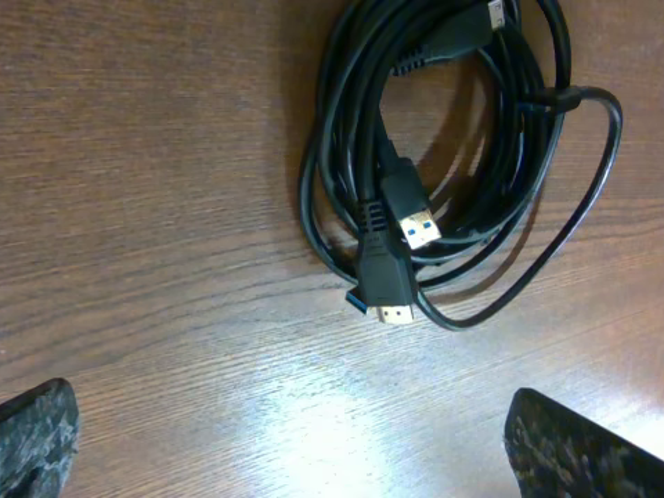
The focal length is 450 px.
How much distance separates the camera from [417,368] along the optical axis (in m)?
0.25

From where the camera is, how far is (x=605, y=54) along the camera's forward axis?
26.9 centimetres

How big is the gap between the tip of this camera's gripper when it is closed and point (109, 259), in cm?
9.2

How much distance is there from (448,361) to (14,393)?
212 mm

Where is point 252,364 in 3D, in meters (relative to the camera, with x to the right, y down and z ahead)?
(-0.034, 0.050, 0.191)

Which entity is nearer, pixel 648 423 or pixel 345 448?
pixel 345 448

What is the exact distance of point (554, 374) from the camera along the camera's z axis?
334mm

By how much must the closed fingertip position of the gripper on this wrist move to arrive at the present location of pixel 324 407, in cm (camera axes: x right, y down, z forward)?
(0.3, 4.4, 12.5)

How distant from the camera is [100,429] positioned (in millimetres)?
161

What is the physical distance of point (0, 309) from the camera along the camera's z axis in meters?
0.13

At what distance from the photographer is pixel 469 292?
257 mm

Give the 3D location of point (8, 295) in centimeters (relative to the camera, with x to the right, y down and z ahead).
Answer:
(-10.2, 1.5, 13.4)

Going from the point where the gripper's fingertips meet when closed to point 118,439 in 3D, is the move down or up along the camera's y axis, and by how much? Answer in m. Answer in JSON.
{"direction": "down", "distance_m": 0.039}

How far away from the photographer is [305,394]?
0.692 ft

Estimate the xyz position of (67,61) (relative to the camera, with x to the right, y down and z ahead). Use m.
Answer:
(-0.079, -0.056, 0.128)

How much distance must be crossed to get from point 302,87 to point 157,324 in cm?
10.5

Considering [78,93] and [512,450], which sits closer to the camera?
[512,450]

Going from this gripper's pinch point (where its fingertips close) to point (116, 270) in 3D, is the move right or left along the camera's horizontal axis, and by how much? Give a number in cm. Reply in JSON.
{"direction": "left", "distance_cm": 6.7}

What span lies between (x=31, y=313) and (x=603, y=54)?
315 mm

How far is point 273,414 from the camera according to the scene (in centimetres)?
20.4

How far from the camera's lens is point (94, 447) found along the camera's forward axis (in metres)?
0.16

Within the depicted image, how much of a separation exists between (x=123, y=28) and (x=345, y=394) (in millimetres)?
182

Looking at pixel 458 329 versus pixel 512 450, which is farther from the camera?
pixel 458 329

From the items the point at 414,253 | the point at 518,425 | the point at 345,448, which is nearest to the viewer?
the point at 518,425

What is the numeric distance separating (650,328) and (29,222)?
1.531 feet

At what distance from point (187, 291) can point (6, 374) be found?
0.06m

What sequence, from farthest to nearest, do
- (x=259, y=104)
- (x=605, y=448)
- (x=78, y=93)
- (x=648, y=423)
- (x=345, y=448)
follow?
(x=648, y=423)
(x=345, y=448)
(x=259, y=104)
(x=78, y=93)
(x=605, y=448)
